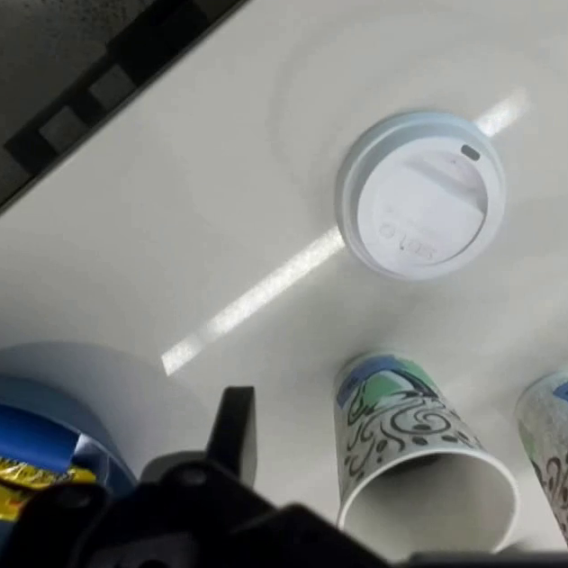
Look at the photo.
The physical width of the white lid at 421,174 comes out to 0.09 meters.
